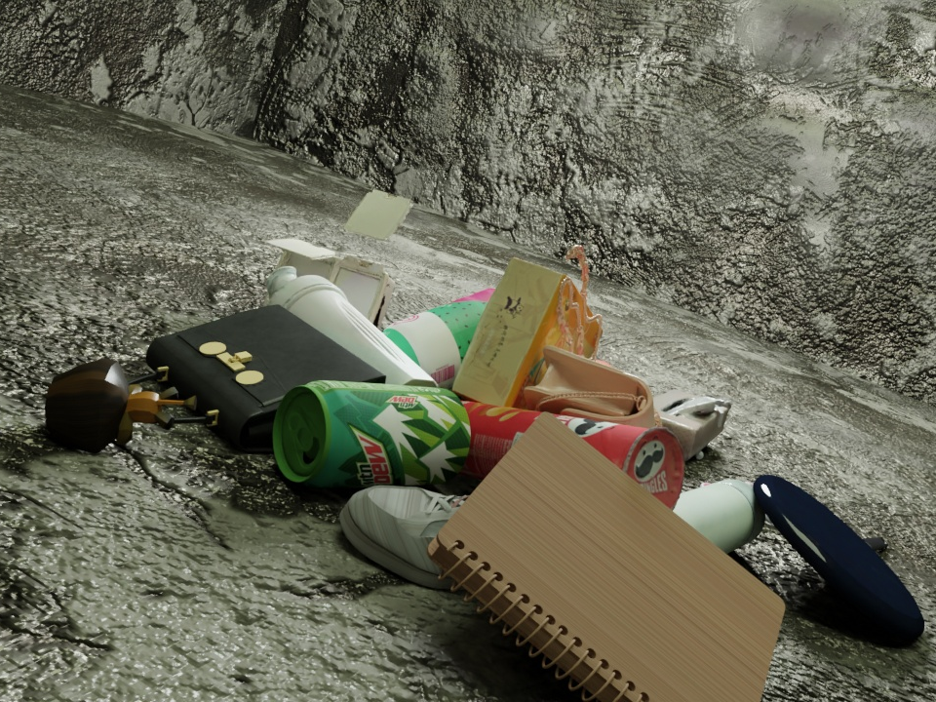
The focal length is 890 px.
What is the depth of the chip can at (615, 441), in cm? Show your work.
Edge pixels: (471, 438), (684, 471)
Real span across the line of sight ≈ 17.8 cm
Span in pixels = √((684 − 471)² + (471 − 438)²) = 216 px
Distance from the camera = focal length × real span / span in pixels = 890 × 17.8 / 216 = 73.3 cm
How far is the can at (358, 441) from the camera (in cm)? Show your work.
Edge pixels: (272, 432), (470, 438)
Real span across the line of sight ≈ 16.0 cm
Span in pixels = √((470 − 272)² + (438 − 432)²) = 198 px
Distance from the camera = focal length × real span / span in pixels = 890 × 16.0 / 198 = 71.9 cm
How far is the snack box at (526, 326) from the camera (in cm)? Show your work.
Edge pixels: (575, 246), (509, 406)
Real span across the line of sight ≈ 17.8 cm
Span in pixels = √((575 − 509)² + (406 − 246)²) = 173 px
Distance from the camera = focal length × real span / span in pixels = 890 × 17.8 / 173 = 91.6 cm
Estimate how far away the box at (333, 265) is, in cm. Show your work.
Edge pixels: (409, 199), (377, 326)
Real span across the line of sight ≈ 15.8 cm
Span in pixels = √((409 − 377)² + (326 − 199)²) = 131 px
Distance from the camera = focal length × real span / span in pixels = 890 × 15.8 / 131 = 107.3 cm
